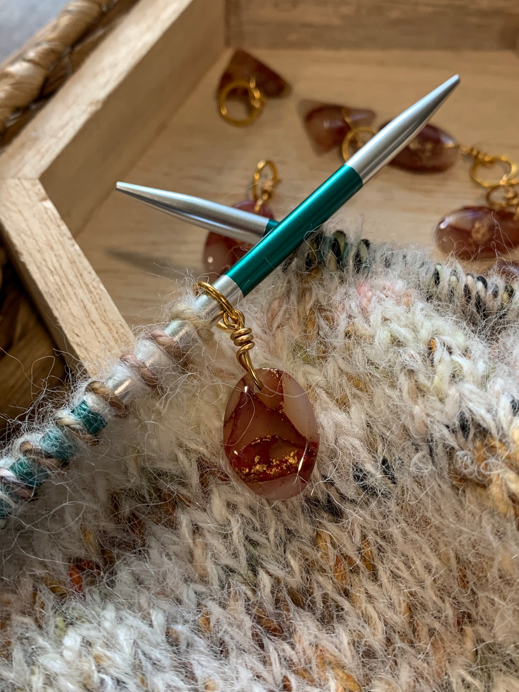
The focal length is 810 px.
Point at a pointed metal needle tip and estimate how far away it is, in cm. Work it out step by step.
Position in the image: (200, 212)
Edge pixels: (115, 185), (265, 232)
Size in pixels = sqrt((265 - 115)^2 + (232 - 185)^2) = 157 px
Real size: about 3.0 cm
Distance = focal length * real size / size in pixels = 810 * 3.0 / 157 = 15.5 cm
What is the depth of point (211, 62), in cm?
20.1
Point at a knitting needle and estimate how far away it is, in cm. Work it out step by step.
Position in the image: (306, 219)
Edge pixels: (115, 391), (458, 78)
Size in pixels = sqrt((458 - 115)^2 + (391 - 78)^2) = 464 px
Real size: about 8.0 cm
Distance = focal length * real size / size in pixels = 810 * 8.0 / 464 = 14.0 cm
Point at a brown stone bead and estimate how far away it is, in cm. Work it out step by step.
Position in the image: (270, 435)
Edge pixels: (262, 368), (280, 498)
Size in pixels = sqrt((280 - 262)^2 + (498 - 368)^2) = 131 px
Real size: about 2.0 cm
Distance = focal length * real size / size in pixels = 810 * 2.0 / 131 = 12.4 cm
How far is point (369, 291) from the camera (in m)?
0.130
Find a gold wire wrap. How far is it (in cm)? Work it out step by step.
Position in the image: (235, 329)
Edge pixels: (204, 281), (262, 388)
Size in pixels = sqrt((262 - 204)^2 + (388 - 281)^2) = 122 px
Real size: about 1.9 cm
Distance = focal length * real size / size in pixels = 810 * 1.9 / 122 = 12.6 cm
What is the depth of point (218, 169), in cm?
18.8
